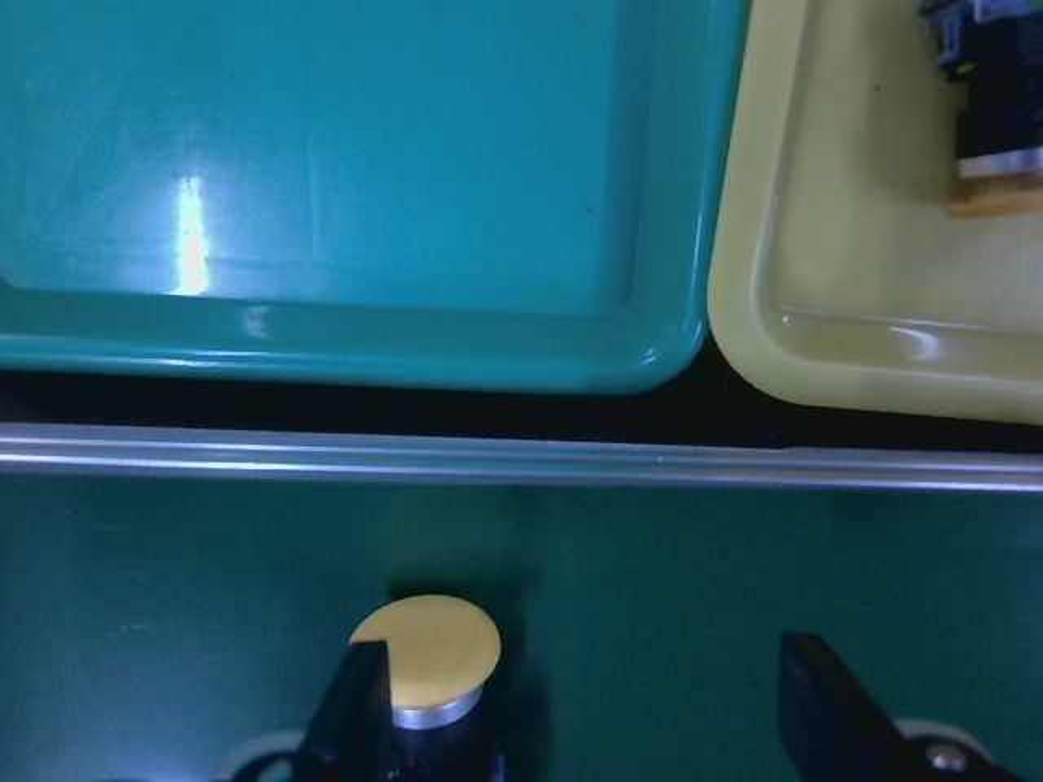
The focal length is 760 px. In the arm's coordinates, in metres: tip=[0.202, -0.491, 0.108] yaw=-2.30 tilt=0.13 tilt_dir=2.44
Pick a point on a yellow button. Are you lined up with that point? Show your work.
Yellow button: pixel (444, 642)
Where the gripper would land: (568, 568)
Gap right in the picture: about -0.033 m
Gap up in the picture: about -0.013 m
Picture right, in the arm's axes = (cos(yaw), sin(yaw)) = (cos(-2.30), sin(-2.30)) = (-0.666, -0.746)
Picture up, in the arm's axes = (-sin(yaw), cos(yaw)) = (0.746, -0.666)
Move = gap right * picture right + gap up * picture up = -0.033 * (-0.666, -0.746) + (-0.013) * (0.746, -0.666) = (0.012, 0.033) m
Goal = tip + move = (0.202, -0.491) + (0.012, 0.033) = (0.214, -0.458) m
Length of the move = sqrt(0.012^2 + 0.033^2) = 0.035 m
Lined up (within 0.02 m)? 0.035 >= 0.02, so no
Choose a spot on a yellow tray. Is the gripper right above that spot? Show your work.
Yellow tray: pixel (856, 297)
Where the gripper would land: (568, 568)
Gap right in the picture: about 0.099 m
Gap up in the picture: about 0.063 m
Picture right, in the arm's axes = (cos(yaw), sin(yaw)) = (cos(-2.30), sin(-2.30)) = (-0.666, -0.746)
Picture up, in the arm's axes = (-sin(yaw), cos(yaw)) = (0.746, -0.666)
Move = gap right * picture right + gap up * picture up = 0.099 * (-0.666, -0.746) + 0.063 * (0.746, -0.666) = (-0.019, -0.116) m
Goal = tip + move = (0.202, -0.491) + (-0.019, -0.116) = (0.183, -0.607) m
Length of the move = sqrt((-0.019)^2 + (-0.116)^2) = 0.118 m
Lined up (within 0.02 m)? 0.118 >= 0.02, so no
